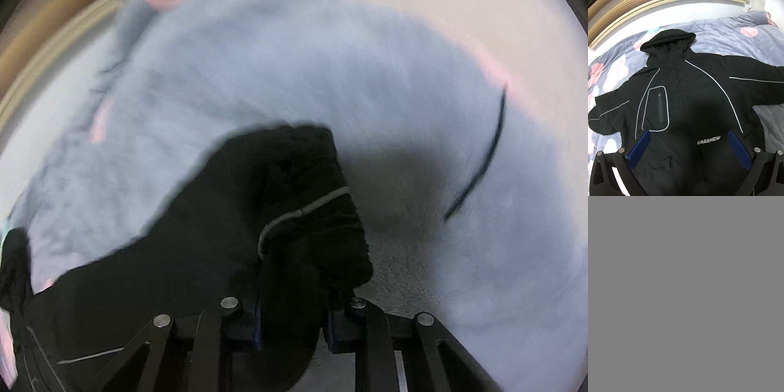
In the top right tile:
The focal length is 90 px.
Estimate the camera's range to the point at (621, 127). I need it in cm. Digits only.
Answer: 28.1
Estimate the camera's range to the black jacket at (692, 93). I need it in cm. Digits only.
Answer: 31.0
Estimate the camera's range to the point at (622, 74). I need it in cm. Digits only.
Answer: 41.5
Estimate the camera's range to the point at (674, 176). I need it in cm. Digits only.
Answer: 20.4
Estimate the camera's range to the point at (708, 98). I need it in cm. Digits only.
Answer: 29.5
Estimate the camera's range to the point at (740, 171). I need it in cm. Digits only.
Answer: 17.7
